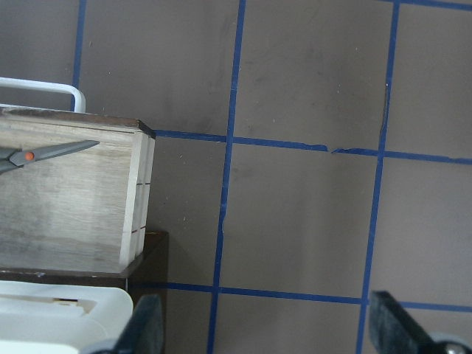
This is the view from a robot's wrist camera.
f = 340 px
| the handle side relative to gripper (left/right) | left |
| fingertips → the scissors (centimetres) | 37.8 |
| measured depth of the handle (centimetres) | 37.8 |
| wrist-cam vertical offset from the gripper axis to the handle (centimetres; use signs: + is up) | 14.1 |
